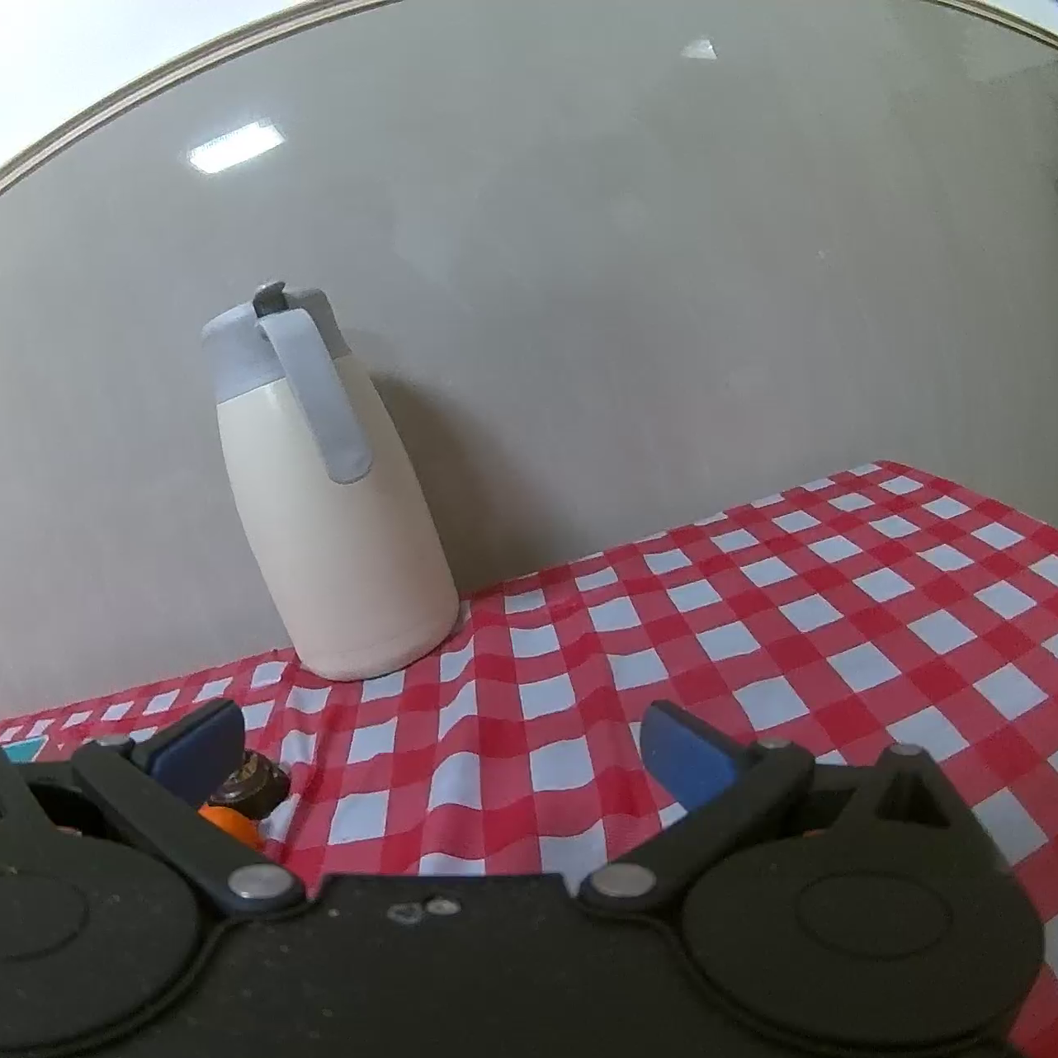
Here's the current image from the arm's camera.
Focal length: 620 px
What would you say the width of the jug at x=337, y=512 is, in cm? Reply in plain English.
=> Width-wise, the jug at x=337, y=512 comes in at 12 cm.
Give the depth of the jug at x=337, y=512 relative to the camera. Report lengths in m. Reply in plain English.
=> From the lens, the jug at x=337, y=512 is about 0.37 m away.
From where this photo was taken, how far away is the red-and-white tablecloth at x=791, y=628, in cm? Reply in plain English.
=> The camera is separated from the red-and-white tablecloth at x=791, y=628 by 30 cm.
